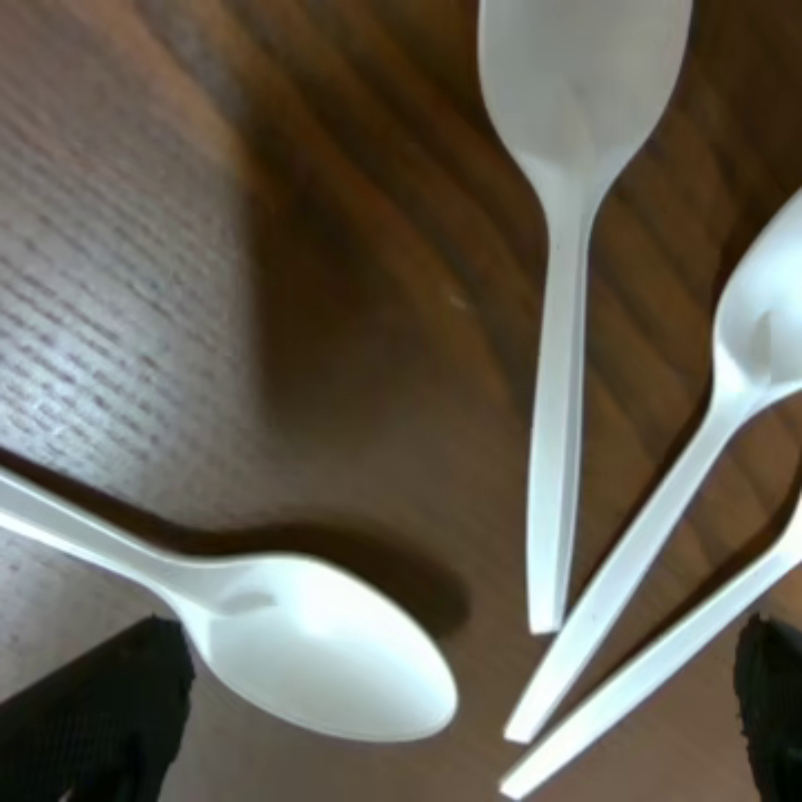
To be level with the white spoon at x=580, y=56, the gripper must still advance 7.4 centimetres.
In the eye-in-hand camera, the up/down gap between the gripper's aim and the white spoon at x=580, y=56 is 7.1 centimetres up.
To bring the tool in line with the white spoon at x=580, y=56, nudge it right.
